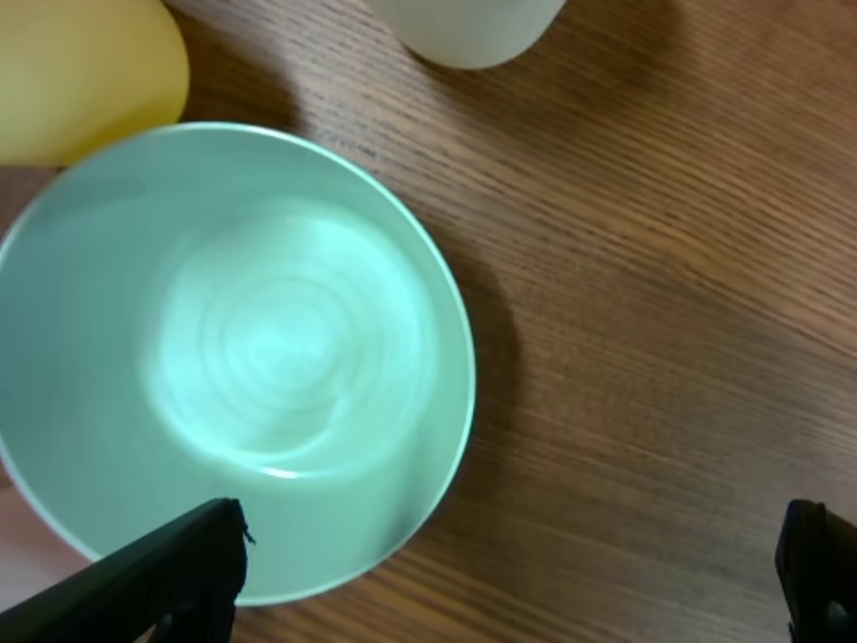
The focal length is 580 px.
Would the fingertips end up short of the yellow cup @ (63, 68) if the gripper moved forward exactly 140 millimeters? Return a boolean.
False
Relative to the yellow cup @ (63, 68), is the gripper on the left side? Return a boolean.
False
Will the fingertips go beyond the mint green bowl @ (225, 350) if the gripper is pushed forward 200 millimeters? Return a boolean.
True
